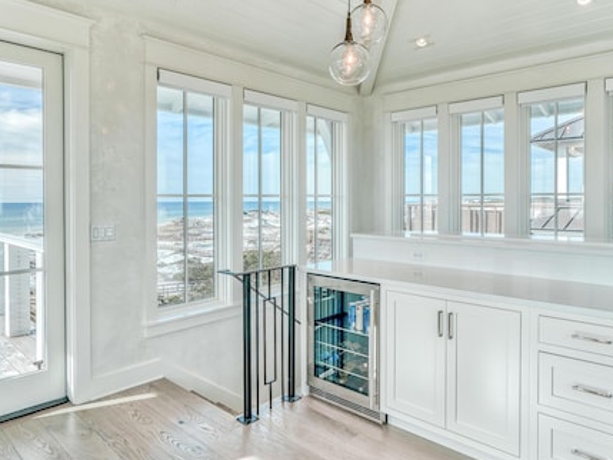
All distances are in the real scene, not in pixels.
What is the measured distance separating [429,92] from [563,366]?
3083mm

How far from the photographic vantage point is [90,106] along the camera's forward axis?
279 centimetres

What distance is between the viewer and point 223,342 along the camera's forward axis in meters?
3.59

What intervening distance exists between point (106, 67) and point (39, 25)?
16.0 inches

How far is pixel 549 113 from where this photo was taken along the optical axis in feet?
11.8

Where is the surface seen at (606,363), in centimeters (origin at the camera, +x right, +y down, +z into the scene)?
(130, 57, 182)

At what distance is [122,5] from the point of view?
9.37 ft

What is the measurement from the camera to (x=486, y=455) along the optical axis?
2.23 metres

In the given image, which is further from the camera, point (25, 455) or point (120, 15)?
point (120, 15)

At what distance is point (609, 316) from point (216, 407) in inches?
88.6

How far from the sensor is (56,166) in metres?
2.79

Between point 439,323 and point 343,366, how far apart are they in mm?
878

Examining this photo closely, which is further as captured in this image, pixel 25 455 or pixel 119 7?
pixel 119 7

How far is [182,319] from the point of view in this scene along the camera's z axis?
10.8 ft

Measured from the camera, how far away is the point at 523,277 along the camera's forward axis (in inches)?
99.5

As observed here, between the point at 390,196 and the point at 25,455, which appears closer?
the point at 25,455

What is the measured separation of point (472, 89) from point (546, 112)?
27.3 inches

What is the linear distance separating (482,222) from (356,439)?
2400mm

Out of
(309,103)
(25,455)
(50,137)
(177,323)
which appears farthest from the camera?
(309,103)

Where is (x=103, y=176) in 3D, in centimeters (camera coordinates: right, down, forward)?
(-130, -35, 287)

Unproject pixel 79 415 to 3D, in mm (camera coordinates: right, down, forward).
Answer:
(-1333, 1089, 2706)

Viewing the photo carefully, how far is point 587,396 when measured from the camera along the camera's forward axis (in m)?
1.88

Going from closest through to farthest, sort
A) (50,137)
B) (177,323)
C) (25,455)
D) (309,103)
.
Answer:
(25,455) → (50,137) → (177,323) → (309,103)
